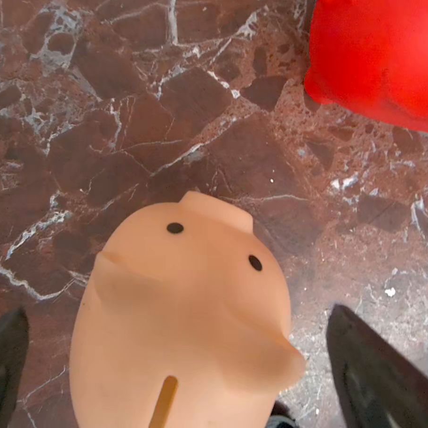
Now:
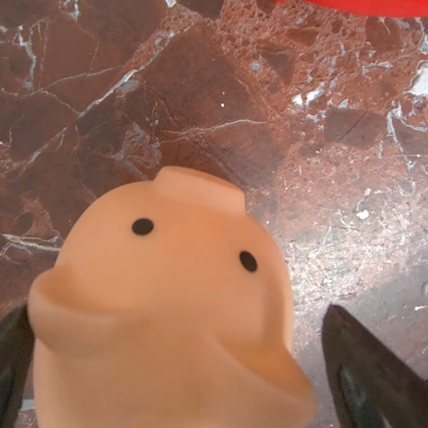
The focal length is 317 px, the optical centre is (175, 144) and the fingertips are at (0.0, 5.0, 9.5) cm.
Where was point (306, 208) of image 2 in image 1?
[340, 280]
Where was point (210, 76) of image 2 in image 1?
[263, 156]
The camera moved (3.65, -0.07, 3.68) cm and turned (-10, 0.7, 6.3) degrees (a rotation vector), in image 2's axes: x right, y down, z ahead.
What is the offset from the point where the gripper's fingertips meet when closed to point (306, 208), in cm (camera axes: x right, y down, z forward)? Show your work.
Match in image 1: (340, 280)
Lens distortion: small
Without the rotation = (340, 280) rotated by (10, -0.7, -6.3) degrees = (337, 201)
Disparity in x = 337 - 306 = 31 px
Pixels from centre = 337 - 175 = 162 px
Depth = (focal length * move right - pixels from centre * move ahead) / disparity = (317 * 3.65 - 162 * 3.68) / 31 = (1157.05 - 596.16) / 31 = 560.89 / 31 = 18.1 cm
Right of the camera: about 7.6 cm
Down from the camera: about 3.5 cm
From the fingertips = (right, down, depth) - fingertips = (7.6, 3.5, 18.1) - (0.0, 5.0, 9.5) = (7.6, -1.5, 8.6) cm
Is that point where the fingertips would close? no
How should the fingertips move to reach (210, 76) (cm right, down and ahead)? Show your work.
Match in image 1: (263, 156)
Lens distortion: small
Without the rotation = (263, 156) rotated by (10, -0.7, -6.3) degrees = (258, 91)
Disparity in x = 258 - 210 = 48 px
Pixels from centre = 258 - 175 = 83 px
Depth = (focal length * move right - pixels from centre * move ahead) / disparity = (317 * 3.65 - 83 * 3.68) / 48 = (1157.05 - 305.44) / 48 = 851.61 / 48 = 17.7 cm
Right of the camera: about 2.0 cm
Down from the camera: about -3.6 cm
From the fingertips = (right, down, depth) - fingertips = (2.0, -3.6, 17.7) - (0.0, 5.0, 9.5) = (2.0, -8.6, 8.2) cm
Is that point where the fingertips would close? no
